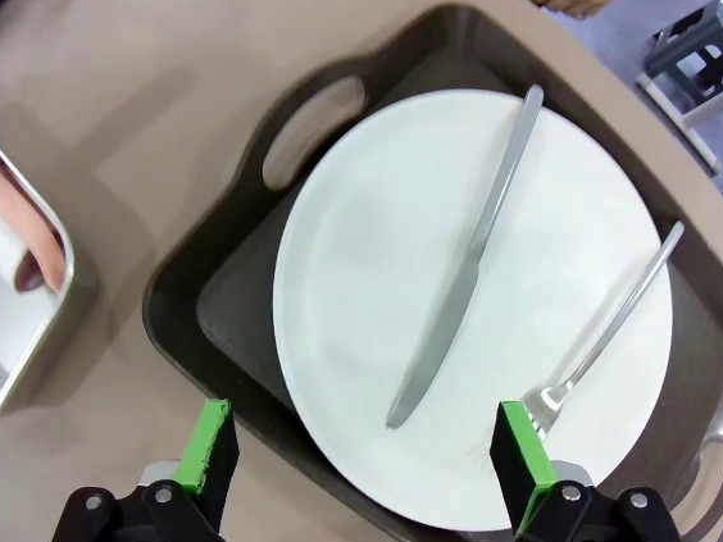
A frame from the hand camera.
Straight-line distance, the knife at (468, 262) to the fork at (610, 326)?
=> roughly 10.2 cm
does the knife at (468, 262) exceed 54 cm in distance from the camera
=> nope
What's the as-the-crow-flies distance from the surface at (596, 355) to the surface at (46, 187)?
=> roughly 35.4 cm
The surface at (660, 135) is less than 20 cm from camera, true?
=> nope
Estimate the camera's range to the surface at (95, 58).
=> roughly 25.7 cm
